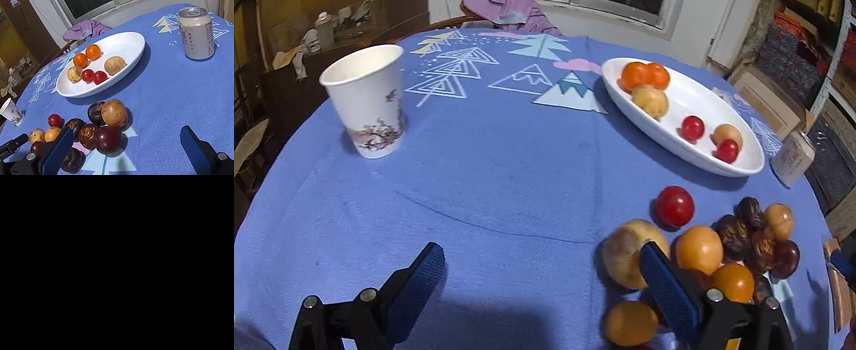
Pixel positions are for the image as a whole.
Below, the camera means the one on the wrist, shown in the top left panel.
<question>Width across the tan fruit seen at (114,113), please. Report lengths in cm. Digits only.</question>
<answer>3.5</answer>
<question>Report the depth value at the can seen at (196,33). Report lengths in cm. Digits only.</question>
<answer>19.8</answer>
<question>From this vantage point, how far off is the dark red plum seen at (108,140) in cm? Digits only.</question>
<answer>16.4</answer>
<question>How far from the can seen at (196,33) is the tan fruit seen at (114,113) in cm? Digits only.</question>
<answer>18.3</answer>
